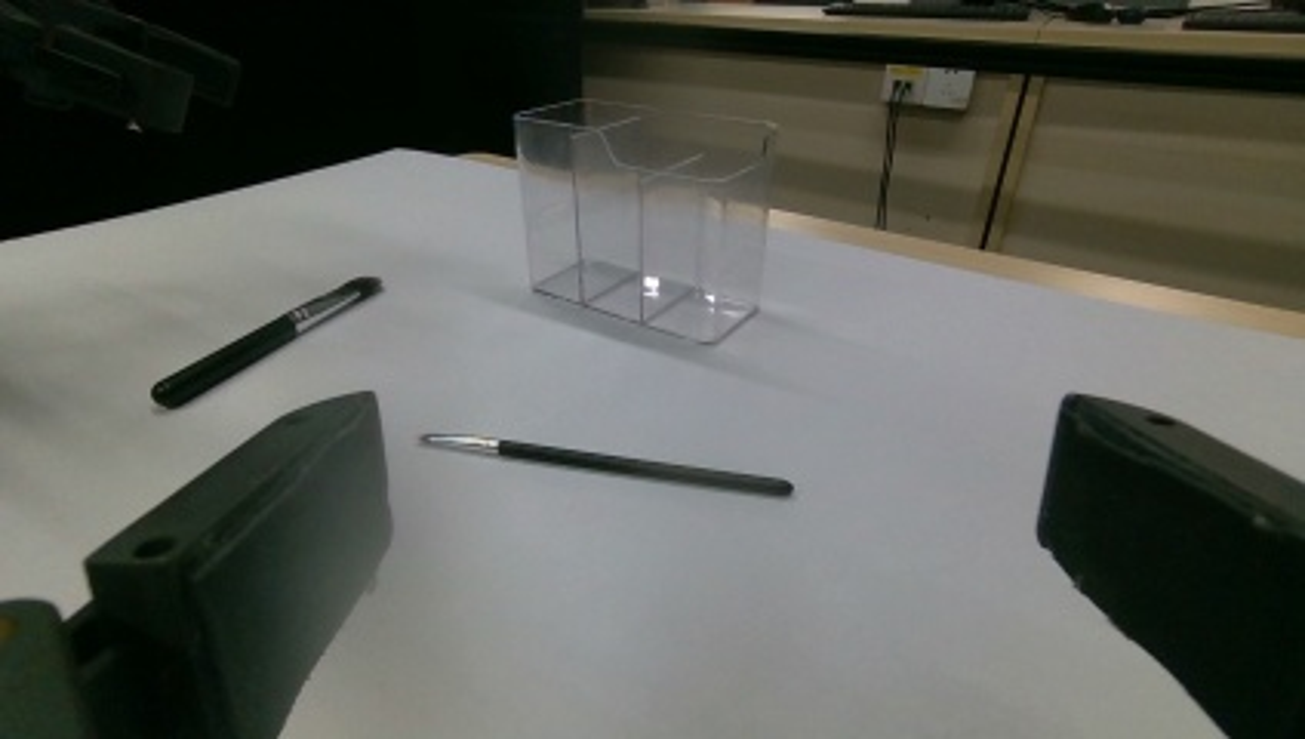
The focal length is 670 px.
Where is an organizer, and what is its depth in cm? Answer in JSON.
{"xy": [644, 177], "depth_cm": 31.3}
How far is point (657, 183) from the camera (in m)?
0.311
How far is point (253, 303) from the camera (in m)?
0.385
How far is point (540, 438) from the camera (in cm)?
27.6
